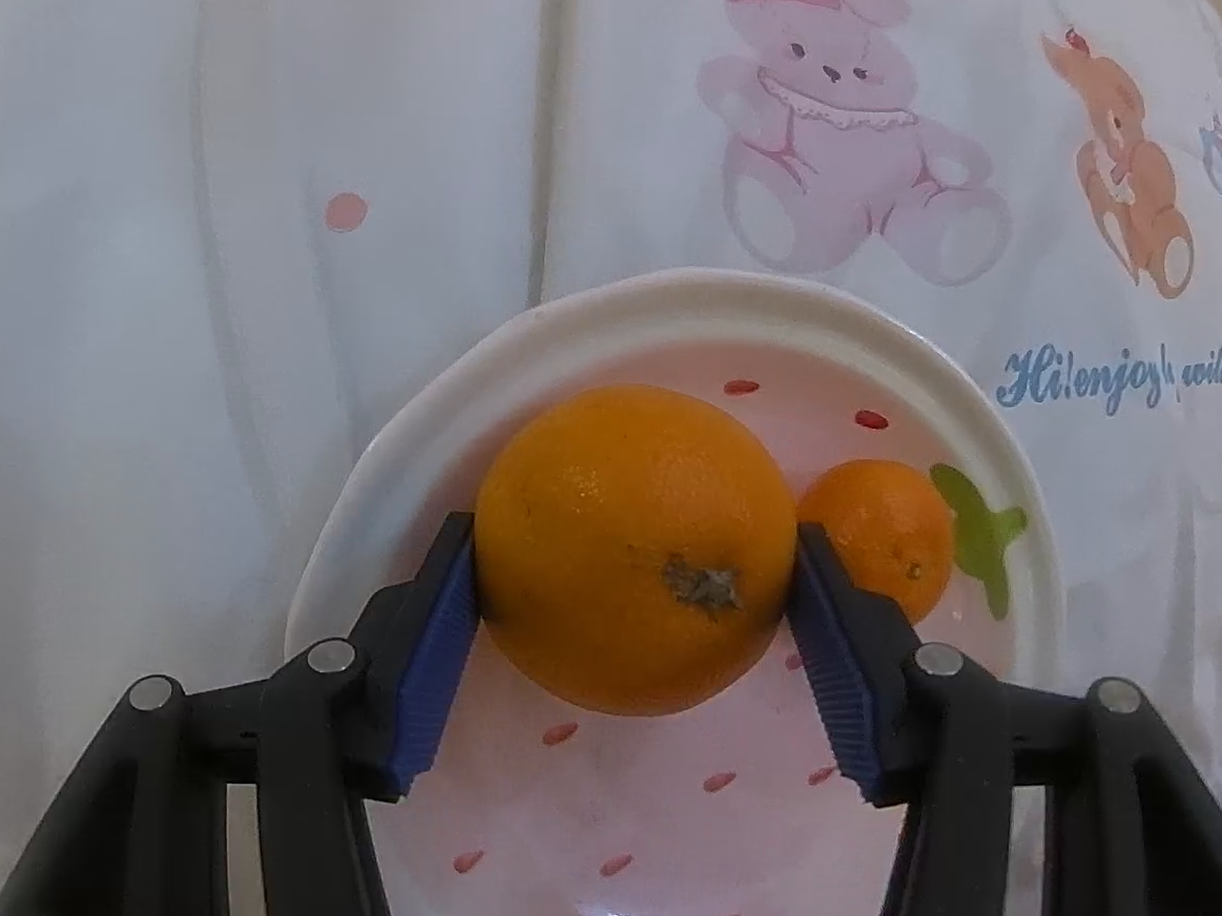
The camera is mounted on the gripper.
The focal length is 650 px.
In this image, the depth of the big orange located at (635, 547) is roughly 94 mm.
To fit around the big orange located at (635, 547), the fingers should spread 54 mm.
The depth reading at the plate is 118 mm.
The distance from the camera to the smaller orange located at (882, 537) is 134 mm.
